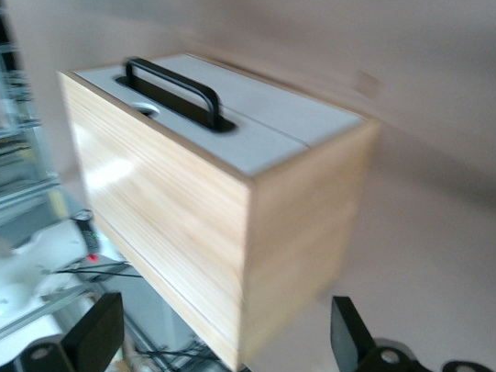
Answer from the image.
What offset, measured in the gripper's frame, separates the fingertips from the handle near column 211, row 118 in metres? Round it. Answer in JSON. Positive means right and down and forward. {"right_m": -0.03, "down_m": -0.09, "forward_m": 0.18}
